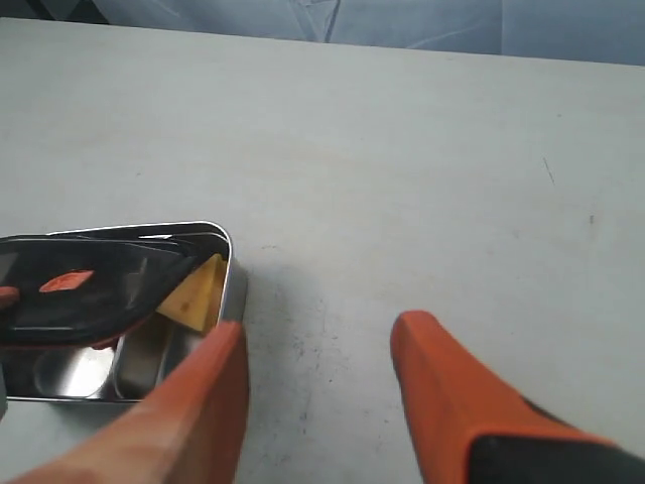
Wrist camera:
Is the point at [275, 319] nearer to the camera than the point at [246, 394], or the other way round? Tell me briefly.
I'd say the point at [246, 394].
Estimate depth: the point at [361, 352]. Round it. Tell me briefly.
It's 16in away.
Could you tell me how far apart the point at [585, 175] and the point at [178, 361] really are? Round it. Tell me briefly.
Looks like 15in.
